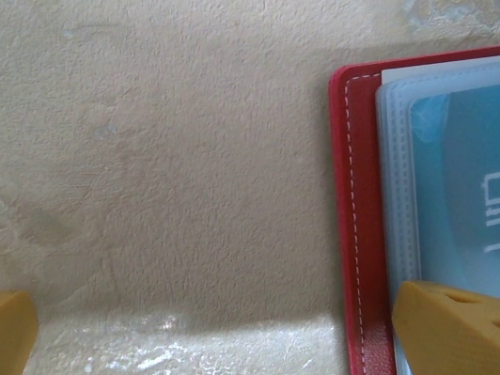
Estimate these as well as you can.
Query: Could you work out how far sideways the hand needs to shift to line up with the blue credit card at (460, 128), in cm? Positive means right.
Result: +6.2
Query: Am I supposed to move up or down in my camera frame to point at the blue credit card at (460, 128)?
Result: up
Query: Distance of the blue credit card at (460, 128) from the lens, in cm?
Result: 9.0
